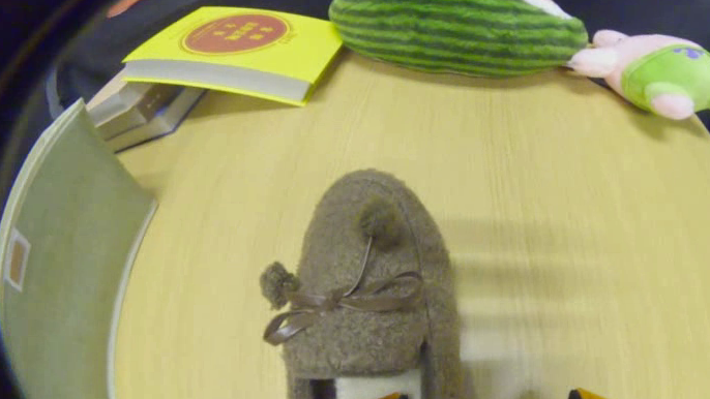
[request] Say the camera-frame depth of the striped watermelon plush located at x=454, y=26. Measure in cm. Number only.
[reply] 28.7
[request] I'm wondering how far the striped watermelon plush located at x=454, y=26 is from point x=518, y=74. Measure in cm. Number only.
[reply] 10.2
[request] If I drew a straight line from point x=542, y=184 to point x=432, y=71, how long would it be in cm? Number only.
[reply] 21.4
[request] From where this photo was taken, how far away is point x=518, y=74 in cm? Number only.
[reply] 32.4
